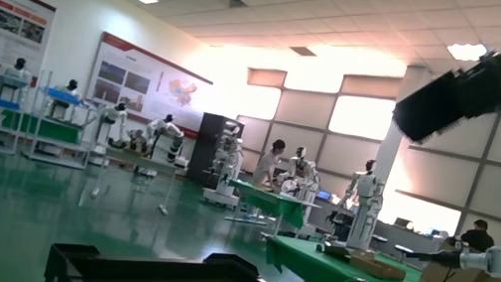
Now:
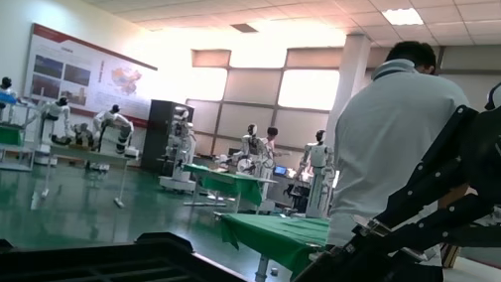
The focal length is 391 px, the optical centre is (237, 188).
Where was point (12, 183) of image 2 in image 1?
[65, 179]
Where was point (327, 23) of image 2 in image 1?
[388, 53]
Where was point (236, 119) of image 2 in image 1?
[284, 139]
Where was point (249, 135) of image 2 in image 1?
[297, 157]
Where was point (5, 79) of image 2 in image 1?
[72, 82]
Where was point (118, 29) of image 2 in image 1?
[180, 42]
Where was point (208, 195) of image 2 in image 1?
[249, 211]
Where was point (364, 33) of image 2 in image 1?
[426, 65]
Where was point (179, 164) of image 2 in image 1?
[224, 178]
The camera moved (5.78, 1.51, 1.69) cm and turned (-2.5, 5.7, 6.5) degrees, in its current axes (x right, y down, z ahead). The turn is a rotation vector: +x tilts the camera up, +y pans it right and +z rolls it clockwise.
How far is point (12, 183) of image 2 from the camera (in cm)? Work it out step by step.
In image 1: (65, 179)
Lens distortion: small
Without the rotation = (65, 179) rotated by (2.5, -5.7, -6.5) degrees = (15, 184)
Shift in x = 15 - 12 = 3 px, too small to triangulate
Depth by eye ≈ 507.9 cm
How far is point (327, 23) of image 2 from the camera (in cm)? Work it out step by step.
In image 1: (388, 53)
Lens distortion: small
Without the rotation = (388, 53) rotated by (2.5, -5.7, -6.5) degrees = (330, 24)
Shift in x = 330 - 327 = 3 px, too small to triangulate
Depth by eye ≈ 657.6 cm
